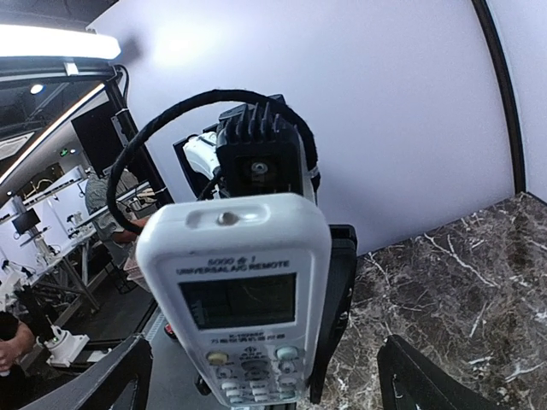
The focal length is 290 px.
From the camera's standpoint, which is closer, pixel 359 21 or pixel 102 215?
pixel 359 21

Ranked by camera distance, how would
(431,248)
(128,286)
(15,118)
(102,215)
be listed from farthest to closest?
1. (15,118)
2. (128,286)
3. (102,215)
4. (431,248)

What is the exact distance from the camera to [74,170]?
12.083ft

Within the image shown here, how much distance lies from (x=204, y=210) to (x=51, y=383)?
3.865 ft

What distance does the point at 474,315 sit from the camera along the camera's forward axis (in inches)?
16.23

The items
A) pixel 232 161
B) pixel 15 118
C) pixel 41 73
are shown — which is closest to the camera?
pixel 232 161

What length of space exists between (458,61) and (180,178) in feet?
2.662

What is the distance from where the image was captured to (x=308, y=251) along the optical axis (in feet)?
0.218

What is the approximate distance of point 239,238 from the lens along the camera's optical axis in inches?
2.54

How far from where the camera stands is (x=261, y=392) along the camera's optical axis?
0.381 ft

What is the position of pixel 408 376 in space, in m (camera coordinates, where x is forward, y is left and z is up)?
(0.081, -0.049, -0.059)

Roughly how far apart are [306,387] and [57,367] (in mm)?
1088

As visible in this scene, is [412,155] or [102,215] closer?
[412,155]

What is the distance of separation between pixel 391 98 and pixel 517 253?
0.467 m

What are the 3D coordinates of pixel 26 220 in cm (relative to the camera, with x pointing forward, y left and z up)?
(252.2, 268.2, -16.9)

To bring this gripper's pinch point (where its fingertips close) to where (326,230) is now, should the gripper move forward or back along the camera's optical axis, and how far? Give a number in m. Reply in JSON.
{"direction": "back", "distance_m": 0.024}

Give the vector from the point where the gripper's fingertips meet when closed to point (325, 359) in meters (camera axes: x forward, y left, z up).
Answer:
(0.029, -0.028, -0.020)

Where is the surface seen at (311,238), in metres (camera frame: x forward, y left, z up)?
(0.065, -0.010, -0.007)

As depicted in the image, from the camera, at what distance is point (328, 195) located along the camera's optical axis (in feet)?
2.445

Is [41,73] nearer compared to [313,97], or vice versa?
[41,73]

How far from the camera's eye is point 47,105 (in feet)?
12.551

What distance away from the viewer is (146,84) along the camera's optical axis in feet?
2.278

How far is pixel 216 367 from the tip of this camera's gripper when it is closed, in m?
0.023

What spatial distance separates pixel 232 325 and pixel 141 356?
1.30 inches

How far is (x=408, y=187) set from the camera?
2.314 ft

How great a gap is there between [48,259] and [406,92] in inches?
128.69

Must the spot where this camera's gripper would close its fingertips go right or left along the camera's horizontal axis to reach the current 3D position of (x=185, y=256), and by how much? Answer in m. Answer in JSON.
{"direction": "left", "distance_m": 0.019}
